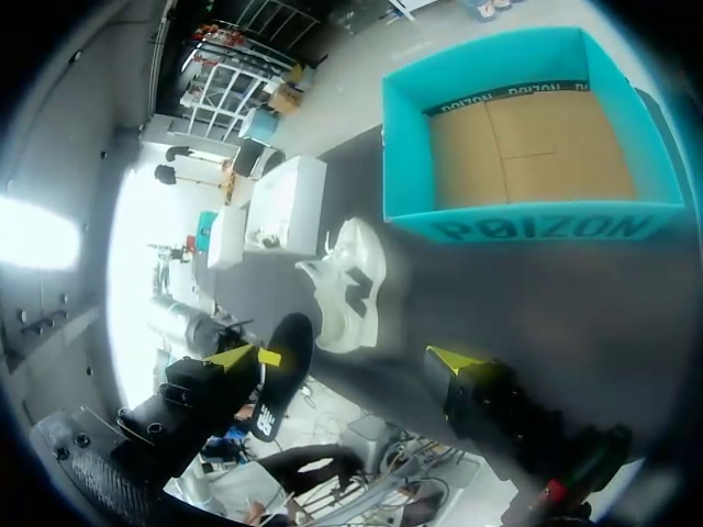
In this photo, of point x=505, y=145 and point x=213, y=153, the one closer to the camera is point x=505, y=145.
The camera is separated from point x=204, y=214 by 1.71 meters.
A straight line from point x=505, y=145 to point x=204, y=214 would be 2.06 meters long.
